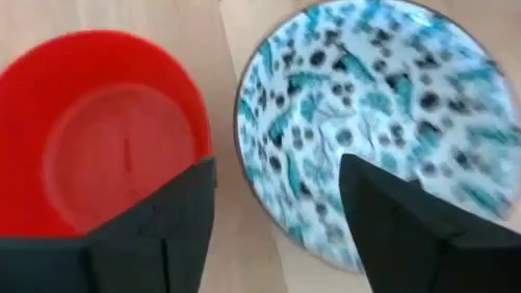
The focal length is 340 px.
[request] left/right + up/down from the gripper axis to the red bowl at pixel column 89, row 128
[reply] 10.2 cm left; 2.4 cm down
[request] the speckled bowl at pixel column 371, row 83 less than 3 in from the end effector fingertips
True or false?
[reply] false
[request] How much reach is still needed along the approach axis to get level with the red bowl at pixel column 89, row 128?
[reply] 8.8 cm
